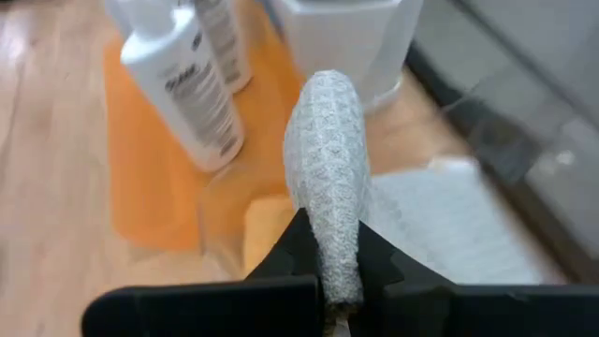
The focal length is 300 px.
camera-to-orange cloth seen at 271,220 distance (centimetres) = 22
distance from point 578,134 to the orange cloth seen at 271,220 (centimetres) = 34
point 213,154 to the pale grey cloth seen at 327,178 straight line (centimetres) = 23
